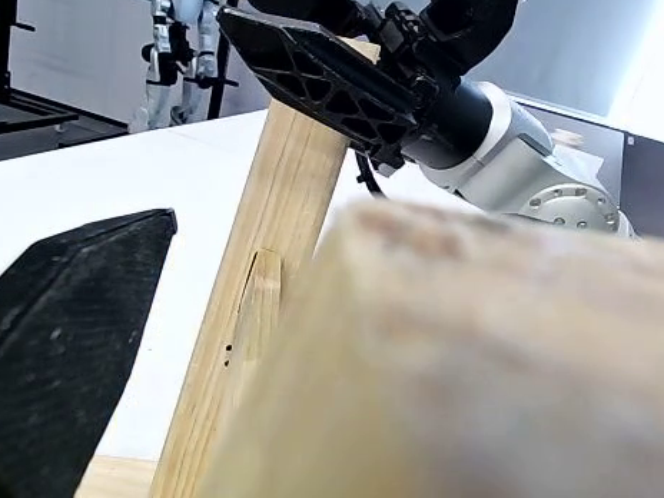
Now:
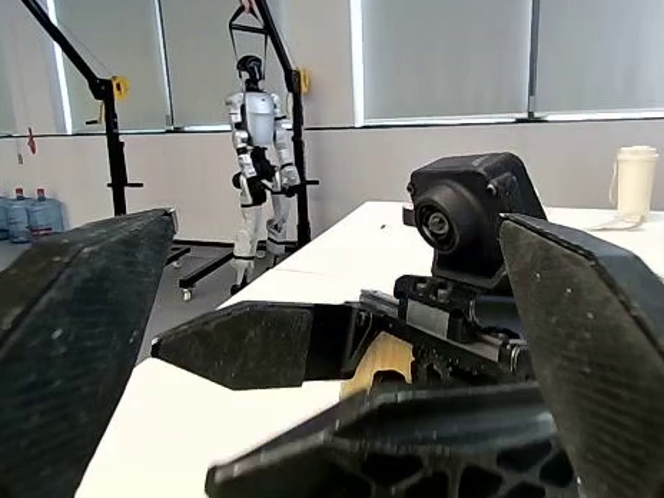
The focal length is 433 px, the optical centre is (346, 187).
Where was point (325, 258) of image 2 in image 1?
[215, 133]
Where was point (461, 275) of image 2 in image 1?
moved
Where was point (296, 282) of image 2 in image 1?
[179, 142]
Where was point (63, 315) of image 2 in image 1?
on the gripper
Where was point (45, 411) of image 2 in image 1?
on the gripper
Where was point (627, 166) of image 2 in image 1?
hidden
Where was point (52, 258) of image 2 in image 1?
on the gripper
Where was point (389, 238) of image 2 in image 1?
hidden
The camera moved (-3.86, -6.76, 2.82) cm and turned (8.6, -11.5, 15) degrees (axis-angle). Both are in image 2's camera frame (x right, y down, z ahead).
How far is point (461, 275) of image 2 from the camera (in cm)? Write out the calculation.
Match in image 1: it moved, so can't triangulate
Depth ≈ 16.1 cm
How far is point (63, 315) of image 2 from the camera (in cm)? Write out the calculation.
Match in image 1: it moves with the camera, so can't triangulate
Depth ≈ 6.1 cm
